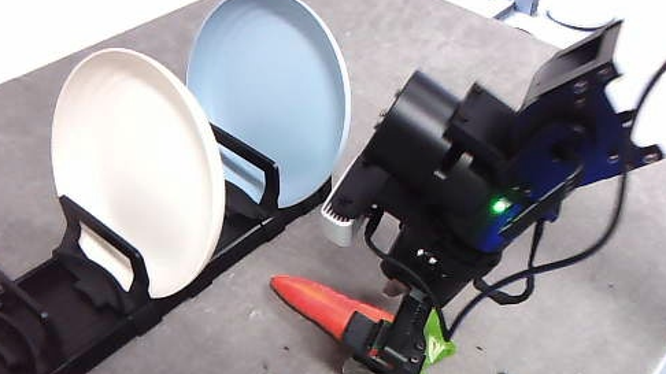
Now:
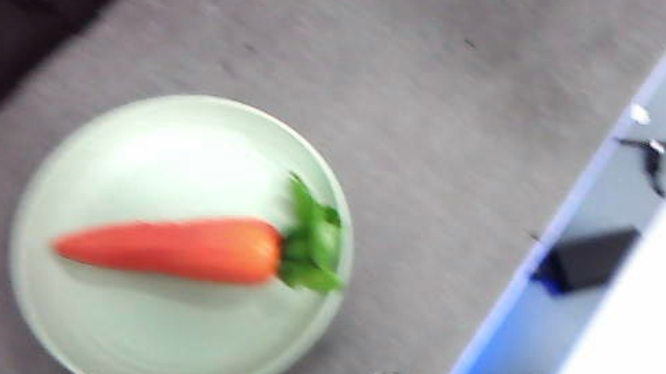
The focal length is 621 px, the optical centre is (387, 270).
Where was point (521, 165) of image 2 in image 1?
out of view
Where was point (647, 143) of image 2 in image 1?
out of view
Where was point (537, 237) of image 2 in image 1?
out of view
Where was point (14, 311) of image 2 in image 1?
out of view
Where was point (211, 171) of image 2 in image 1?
out of view
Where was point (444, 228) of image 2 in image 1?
out of view
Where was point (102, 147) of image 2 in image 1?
out of view
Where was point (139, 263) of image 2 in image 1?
out of view
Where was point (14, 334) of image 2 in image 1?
out of view
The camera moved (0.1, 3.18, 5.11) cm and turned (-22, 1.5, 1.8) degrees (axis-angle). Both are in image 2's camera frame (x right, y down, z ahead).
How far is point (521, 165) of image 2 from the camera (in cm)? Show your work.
In image 1: out of view, so can't triangulate
Depth by eye ≈ 44.8 cm
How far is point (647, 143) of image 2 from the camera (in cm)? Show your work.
In image 1: out of view, so can't triangulate
Depth by eye ≈ 138.5 cm
